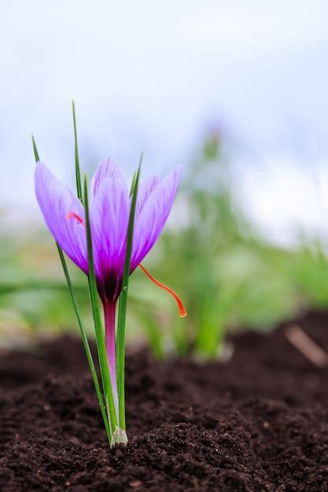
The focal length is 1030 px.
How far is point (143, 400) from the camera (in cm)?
42.8
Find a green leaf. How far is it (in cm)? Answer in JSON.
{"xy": [123, 304], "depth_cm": 31.5}
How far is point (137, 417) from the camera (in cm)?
39.8
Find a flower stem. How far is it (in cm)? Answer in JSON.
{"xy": [111, 348], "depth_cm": 32.8}
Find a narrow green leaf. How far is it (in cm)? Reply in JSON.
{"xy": [82, 328], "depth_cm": 32.1}
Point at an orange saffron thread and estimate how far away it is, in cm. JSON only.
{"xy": [167, 290], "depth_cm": 32.9}
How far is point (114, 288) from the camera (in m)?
0.323
